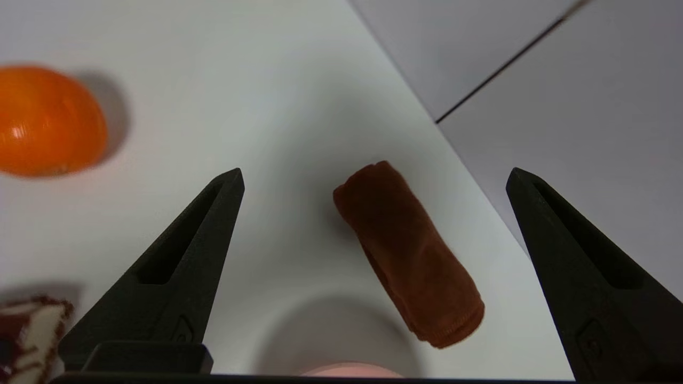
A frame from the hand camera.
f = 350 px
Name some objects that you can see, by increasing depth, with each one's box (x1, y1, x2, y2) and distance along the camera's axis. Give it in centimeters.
1. red and white package: [0, 297, 73, 384]; 21.5 cm
2. orange fruit: [0, 67, 107, 177]; 21.6 cm
3. brown folded cloth: [333, 161, 485, 348]; 27.0 cm

